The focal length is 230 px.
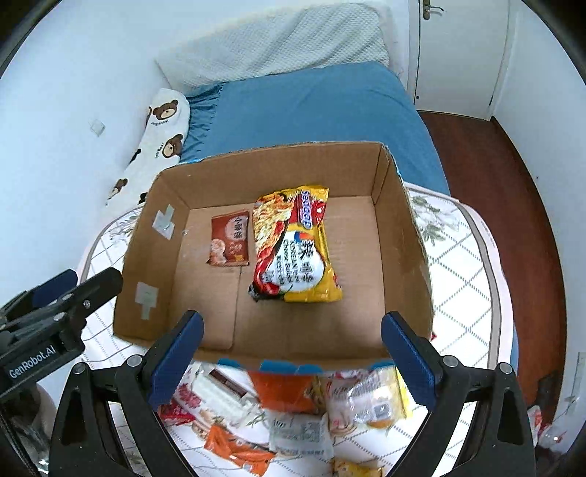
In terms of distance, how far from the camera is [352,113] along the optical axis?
2.634 feet

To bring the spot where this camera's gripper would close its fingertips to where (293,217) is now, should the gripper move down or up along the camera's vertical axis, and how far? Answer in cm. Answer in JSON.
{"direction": "up", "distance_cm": 7.5}

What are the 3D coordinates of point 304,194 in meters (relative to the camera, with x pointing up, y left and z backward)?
(0.071, -0.017, -0.301)

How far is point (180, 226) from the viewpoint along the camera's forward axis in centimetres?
33.5

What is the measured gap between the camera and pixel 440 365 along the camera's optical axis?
64 mm

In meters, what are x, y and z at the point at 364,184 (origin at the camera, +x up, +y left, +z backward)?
(0.088, -0.102, -0.303)

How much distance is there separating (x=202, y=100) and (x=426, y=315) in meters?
1.588

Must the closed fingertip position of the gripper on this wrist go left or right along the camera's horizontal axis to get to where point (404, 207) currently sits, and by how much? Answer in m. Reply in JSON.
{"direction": "right", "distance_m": 0.118}

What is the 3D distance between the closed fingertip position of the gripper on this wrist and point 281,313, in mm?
164

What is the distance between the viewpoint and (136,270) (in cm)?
23.9

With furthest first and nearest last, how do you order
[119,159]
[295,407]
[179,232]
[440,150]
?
[440,150] → [119,159] → [179,232] → [295,407]

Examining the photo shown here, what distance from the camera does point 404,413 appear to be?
0.658ft

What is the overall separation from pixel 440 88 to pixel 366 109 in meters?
1.081

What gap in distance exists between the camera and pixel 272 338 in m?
0.274

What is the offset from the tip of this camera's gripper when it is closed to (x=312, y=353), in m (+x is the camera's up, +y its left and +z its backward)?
(-0.096, -0.024, -0.131)

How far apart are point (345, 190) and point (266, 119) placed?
813 millimetres

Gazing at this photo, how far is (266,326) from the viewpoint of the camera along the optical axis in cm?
28.1

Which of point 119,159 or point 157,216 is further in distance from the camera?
point 119,159

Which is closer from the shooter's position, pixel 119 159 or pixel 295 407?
pixel 295 407

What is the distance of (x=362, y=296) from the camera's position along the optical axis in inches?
10.94

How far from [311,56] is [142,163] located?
1.163 metres

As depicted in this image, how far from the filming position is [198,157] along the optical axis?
95.4 cm

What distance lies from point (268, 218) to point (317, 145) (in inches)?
4.58

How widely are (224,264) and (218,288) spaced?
3.7cm

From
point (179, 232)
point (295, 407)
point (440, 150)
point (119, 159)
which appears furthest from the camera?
point (440, 150)

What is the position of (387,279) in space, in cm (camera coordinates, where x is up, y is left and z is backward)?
(-4.1, -12.0, -26.6)

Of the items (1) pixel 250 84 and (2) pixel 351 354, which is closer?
(2) pixel 351 354
